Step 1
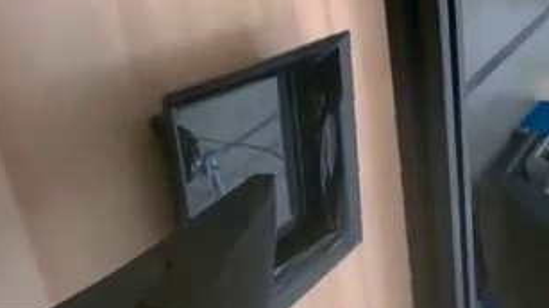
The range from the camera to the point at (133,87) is 11.5 cm.
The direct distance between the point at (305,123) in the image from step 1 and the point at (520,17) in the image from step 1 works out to 310.4 cm.
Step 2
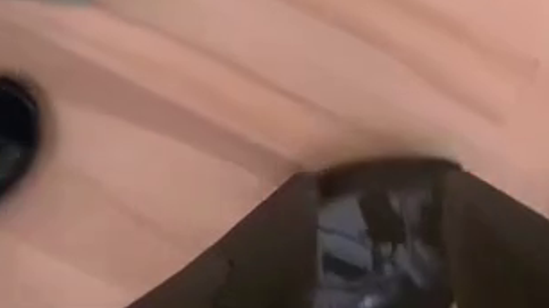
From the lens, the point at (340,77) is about 25.5 cm away.
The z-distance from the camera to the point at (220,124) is 26.4 cm.
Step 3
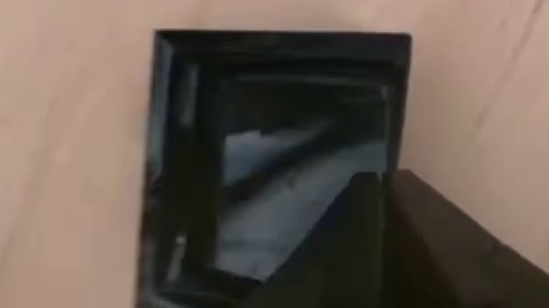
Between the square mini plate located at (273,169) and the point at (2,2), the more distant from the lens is the point at (2,2).
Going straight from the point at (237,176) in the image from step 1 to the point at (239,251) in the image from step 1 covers 5.8 cm.
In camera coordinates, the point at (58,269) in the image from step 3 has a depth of 14.5 cm.
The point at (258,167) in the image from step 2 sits 26.7 cm from the camera.
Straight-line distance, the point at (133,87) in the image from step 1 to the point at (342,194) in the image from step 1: 7.0 cm.
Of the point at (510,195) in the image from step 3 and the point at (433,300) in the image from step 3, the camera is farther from the point at (510,195) in the image from step 3.
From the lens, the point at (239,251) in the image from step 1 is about 7.5 cm away.
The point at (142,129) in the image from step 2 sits 26.8 cm from the camera.
